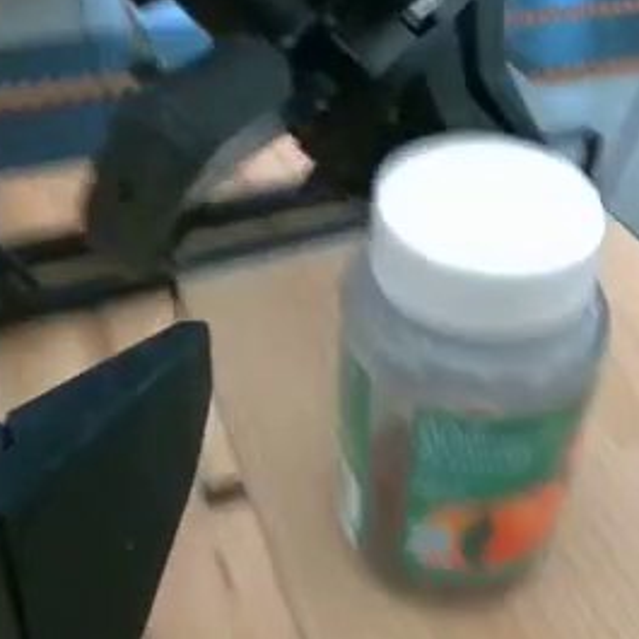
The white cap measures 1.7 in across.
The camera sees the white cap at a depth of 6.2 in.
